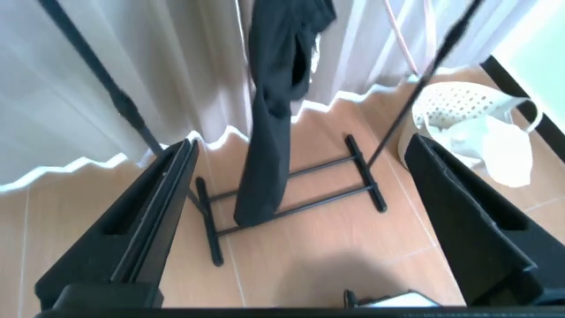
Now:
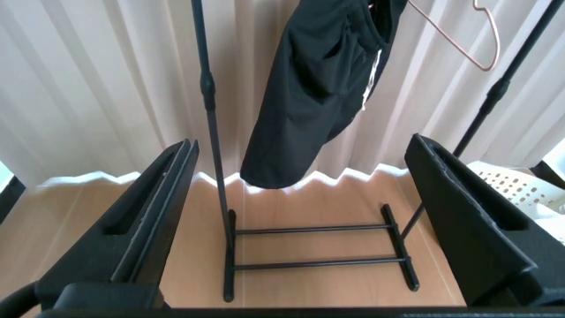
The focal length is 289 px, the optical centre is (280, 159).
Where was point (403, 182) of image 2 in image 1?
[363, 108]
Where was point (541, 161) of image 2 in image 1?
[490, 55]
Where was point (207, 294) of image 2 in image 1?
[198, 264]
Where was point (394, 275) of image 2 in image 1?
[364, 203]
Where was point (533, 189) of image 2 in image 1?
[483, 97]
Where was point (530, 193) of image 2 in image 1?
[480, 101]
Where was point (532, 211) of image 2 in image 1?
[482, 123]
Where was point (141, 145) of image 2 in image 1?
[76, 135]
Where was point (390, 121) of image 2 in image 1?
[343, 51]
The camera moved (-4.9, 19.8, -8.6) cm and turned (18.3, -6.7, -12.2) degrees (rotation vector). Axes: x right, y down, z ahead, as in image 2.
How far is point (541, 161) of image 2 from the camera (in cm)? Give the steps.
In image 1: (490, 55)
Lens distortion: small
With the camera's turn undone = (490, 55) rotated by (-18.3, 6.7, 12.2) degrees = (546, 198)
Shift in y = 198 - 161 = 37 px
Pixels from centre = 198 - 159 = 39 px
Depth = (focal length * move down - pixels from centre * move ahead) / shift = (289 * 19.8 - 39 * (-8.6)) / 37 = (5722.2 - (-335.4)) / 37 = 6057.6 / 37 = 163.7 cm
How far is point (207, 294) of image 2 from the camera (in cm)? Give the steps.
In image 1: (198, 264)
Lens distortion: small
With the camera's turn undone = (198, 264) rotated by (-18.3, 6.7, 12.2) degrees = (189, 359)
Shift in y = 359 - 294 = 65 px
Pixels from centre = 359 - 159 = 200 px
Depth = (focal length * move down - pixels from centre * move ahead) / shift = (289 * 19.8 - 200 * (-8.6)) / 65 = (5722.2 - (-1720)) / 65 = 7442.2 / 65 = 114.5 cm
